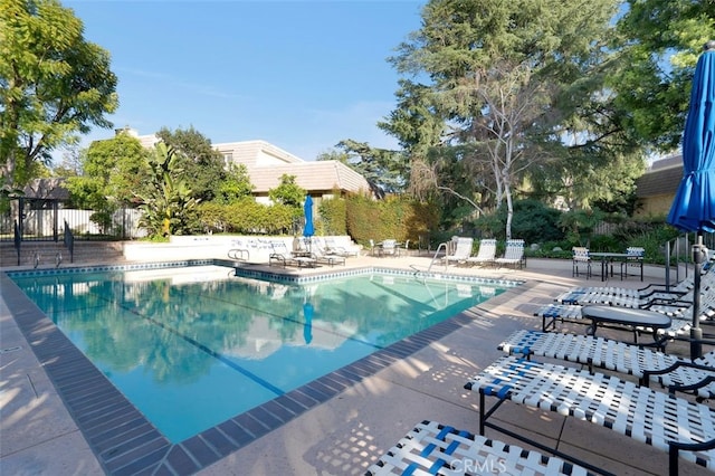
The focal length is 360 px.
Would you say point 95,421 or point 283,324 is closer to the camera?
point 95,421

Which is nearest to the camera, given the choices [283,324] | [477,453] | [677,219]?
[477,453]

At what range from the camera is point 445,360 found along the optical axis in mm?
3990

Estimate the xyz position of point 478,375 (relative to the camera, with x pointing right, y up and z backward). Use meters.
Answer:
(0.86, -0.97, -2.53)

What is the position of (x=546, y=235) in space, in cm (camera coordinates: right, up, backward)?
(830, 12, -1573)

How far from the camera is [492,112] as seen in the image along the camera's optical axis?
1834cm

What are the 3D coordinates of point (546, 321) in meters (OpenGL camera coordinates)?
(2.97, -1.30, -5.62)

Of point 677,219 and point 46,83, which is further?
point 46,83

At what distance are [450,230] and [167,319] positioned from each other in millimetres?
16345

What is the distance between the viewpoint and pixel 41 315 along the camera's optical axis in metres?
5.77

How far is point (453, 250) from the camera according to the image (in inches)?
696

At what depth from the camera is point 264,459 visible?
229 centimetres

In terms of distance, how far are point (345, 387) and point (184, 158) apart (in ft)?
75.4

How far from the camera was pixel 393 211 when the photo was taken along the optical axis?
783 inches

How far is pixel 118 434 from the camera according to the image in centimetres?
258

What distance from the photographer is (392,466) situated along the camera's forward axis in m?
1.67

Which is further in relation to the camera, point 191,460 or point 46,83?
point 46,83

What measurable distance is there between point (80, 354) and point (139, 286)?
6.59 metres

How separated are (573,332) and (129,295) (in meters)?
9.47

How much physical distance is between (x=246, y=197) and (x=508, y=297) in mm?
18452

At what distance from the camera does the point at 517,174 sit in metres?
17.7

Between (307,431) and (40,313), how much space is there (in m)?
5.87

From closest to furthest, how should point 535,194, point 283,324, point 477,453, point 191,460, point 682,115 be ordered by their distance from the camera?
point 477,453 < point 191,460 < point 283,324 < point 682,115 < point 535,194
